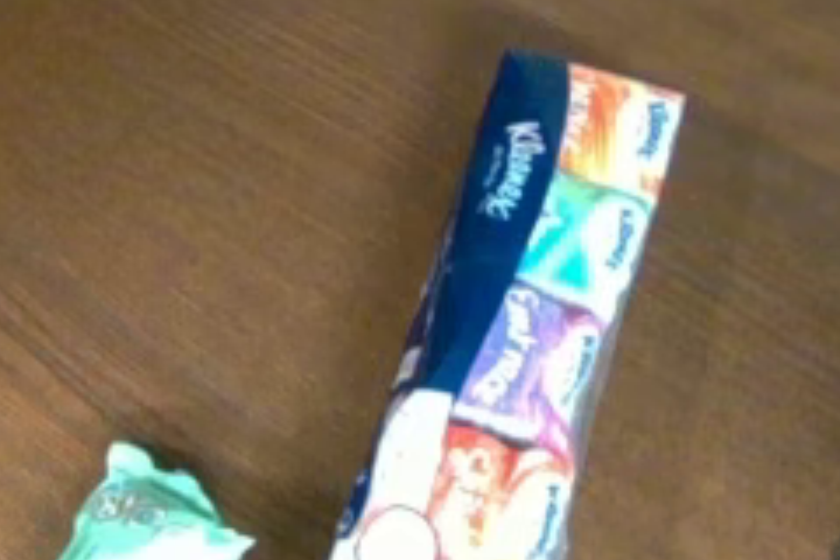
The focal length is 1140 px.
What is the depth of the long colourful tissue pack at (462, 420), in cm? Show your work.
Real span ~ 6.5 cm
Endpoints: (391, 403), (581, 450)
Apparent span = sqrt((581 - 391)**2 + (450 - 403)**2) = 196 px
Distance from the camera = focal length * real span / apparent span = 1140 * 6.5 / 196 = 37.8 cm
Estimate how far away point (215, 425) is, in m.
0.45
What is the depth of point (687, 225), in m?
0.48
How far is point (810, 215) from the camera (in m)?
0.48
